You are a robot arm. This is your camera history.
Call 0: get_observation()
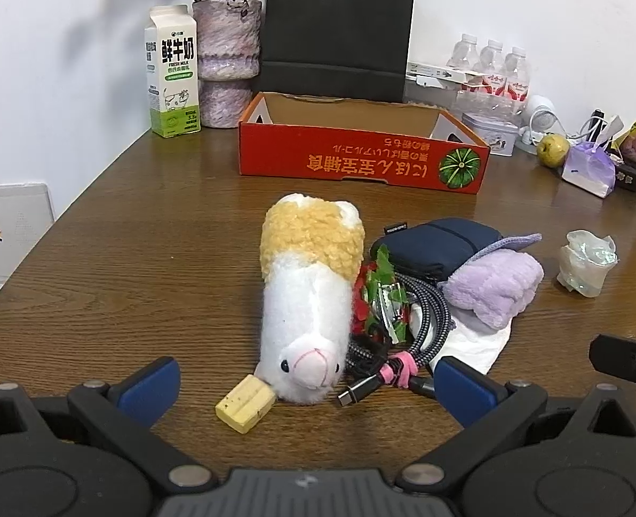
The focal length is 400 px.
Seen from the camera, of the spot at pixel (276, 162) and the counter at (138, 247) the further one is the spot at pixel (276, 162).
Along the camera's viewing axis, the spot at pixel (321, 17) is 58.9 cm out.
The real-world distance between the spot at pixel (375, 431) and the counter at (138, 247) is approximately 26.7 cm.
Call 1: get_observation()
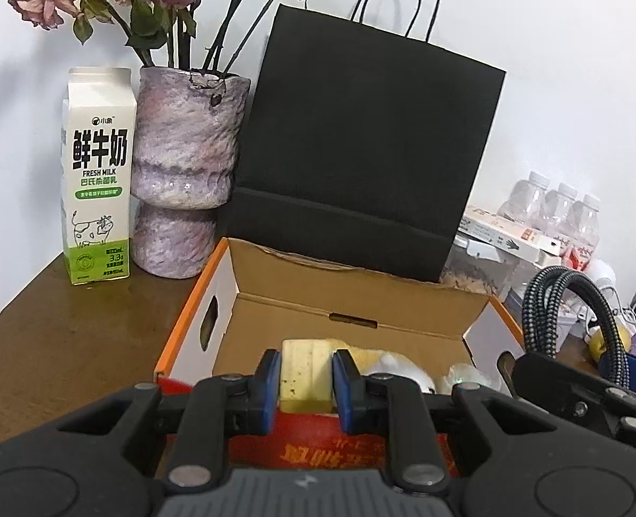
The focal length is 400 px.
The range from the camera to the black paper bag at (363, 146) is 40.0 cm.
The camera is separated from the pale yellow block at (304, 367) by 14.4 cm.
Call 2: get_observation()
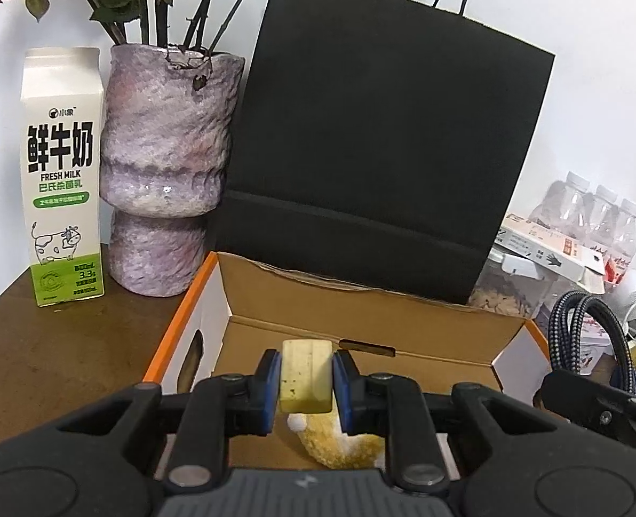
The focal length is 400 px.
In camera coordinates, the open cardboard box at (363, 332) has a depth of 38.3 cm.
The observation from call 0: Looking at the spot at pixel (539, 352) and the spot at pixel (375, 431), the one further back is the spot at pixel (539, 352).
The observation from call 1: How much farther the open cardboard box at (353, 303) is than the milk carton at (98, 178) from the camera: 10.3 cm.
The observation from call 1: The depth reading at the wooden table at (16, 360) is 26.5 cm.
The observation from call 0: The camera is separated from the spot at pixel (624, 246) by 44.4 cm.
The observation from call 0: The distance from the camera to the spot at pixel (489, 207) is 48.8 cm.
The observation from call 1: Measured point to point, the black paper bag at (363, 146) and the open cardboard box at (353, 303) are 17.8 cm apart.
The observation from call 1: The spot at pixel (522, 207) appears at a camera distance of 52.8 cm.
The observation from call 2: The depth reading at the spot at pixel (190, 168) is 31.8 cm.
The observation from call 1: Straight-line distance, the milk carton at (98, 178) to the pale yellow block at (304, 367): 32.5 cm.
